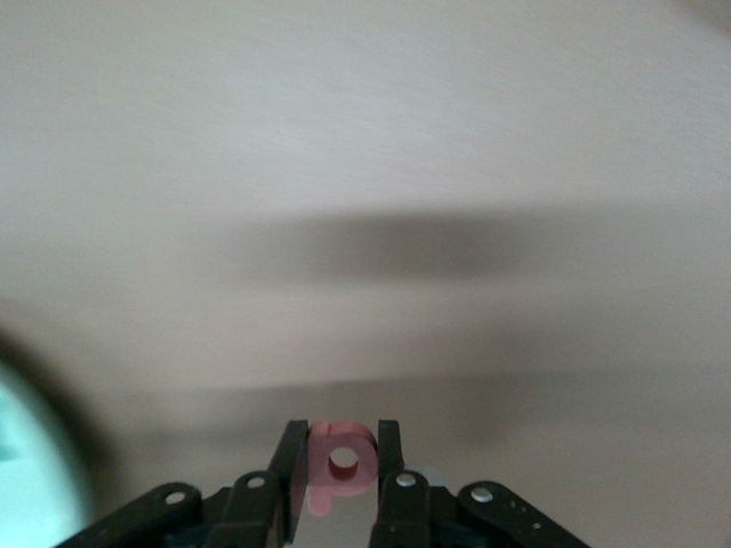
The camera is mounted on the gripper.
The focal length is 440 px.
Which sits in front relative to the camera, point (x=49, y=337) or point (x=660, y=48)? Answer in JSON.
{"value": "point (x=660, y=48)"}
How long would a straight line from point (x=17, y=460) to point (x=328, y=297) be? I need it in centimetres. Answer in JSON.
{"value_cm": 17.0}
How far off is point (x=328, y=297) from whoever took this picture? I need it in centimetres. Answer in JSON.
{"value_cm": 19.5}
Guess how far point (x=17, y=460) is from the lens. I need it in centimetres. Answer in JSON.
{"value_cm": 21.0}
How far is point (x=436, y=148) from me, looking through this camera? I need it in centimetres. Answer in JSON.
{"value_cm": 17.9}
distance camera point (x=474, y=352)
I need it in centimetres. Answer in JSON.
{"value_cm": 19.7}
